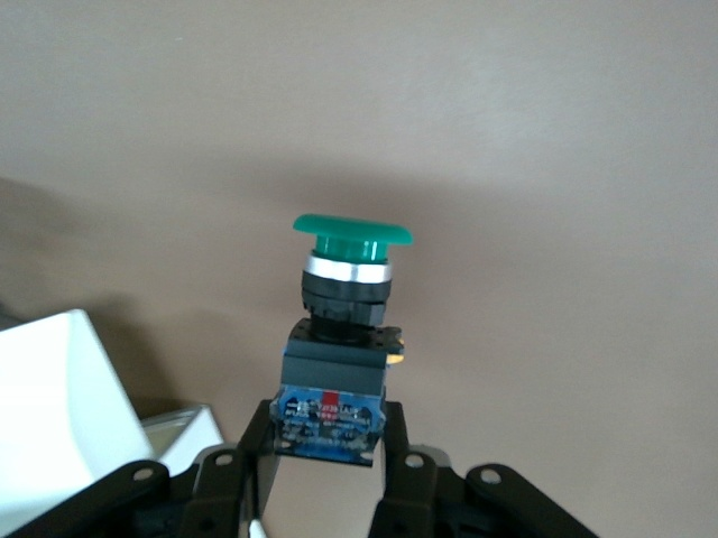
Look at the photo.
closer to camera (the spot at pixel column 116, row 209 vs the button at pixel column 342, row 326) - The button at pixel column 342, row 326
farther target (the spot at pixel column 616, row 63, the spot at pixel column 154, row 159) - The spot at pixel column 154, row 159
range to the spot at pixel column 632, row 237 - 34.1 cm
